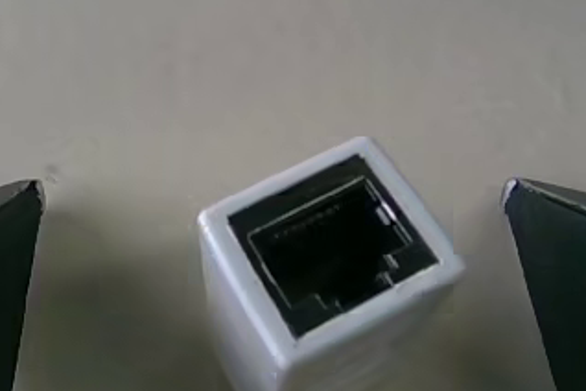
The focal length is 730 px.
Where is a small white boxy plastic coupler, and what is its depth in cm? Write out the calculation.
Location: (325, 259)
Opposite edges: (215, 336), (433, 221)
Apparent size = √((433 − 215)² + (336 − 221)²) = 246 px
Actual size ≈ 2.9 cm
Distance = focal length × actual size ÷ apparent size = 730 × 2.9 ÷ 246 = 8.6 cm
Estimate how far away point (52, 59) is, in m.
0.120
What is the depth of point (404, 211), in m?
0.081
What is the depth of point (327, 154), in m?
0.085
